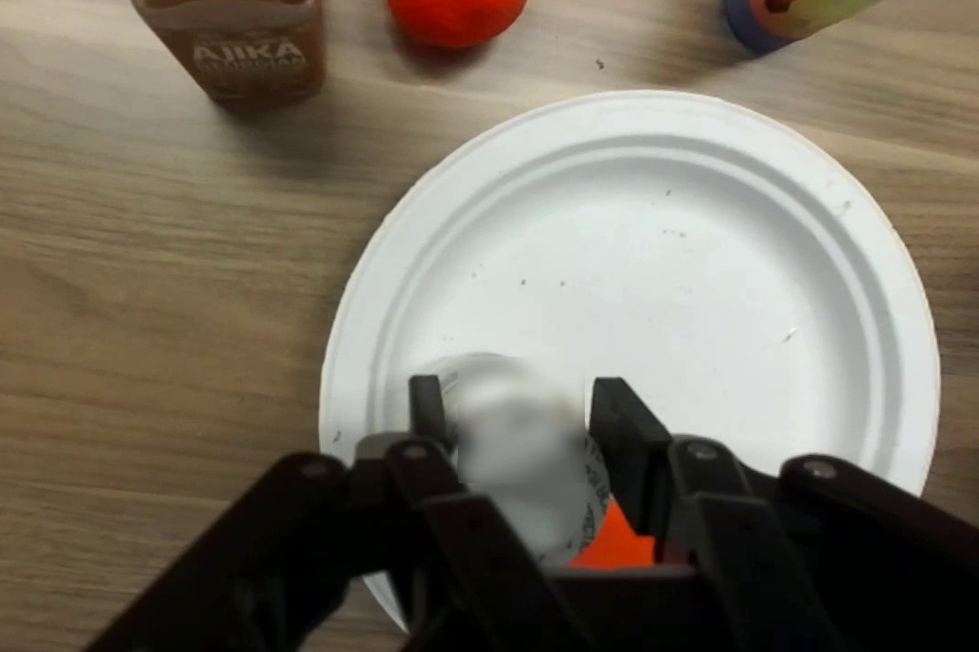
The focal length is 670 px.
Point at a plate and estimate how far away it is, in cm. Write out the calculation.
Position in the image: (640, 240)
Opposite edges: (355, 268), (925, 299)
Span in pixels = √((925 - 355)² + (299 - 268)²) = 571 px
Physical span ≈ 19.6 cm
Distance = focal length · physical span / span in pixels = 670 · 19.6 / 571 = 23.0 cm
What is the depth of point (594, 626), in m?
0.086
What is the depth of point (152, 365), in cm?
23.4
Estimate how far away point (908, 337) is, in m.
0.232
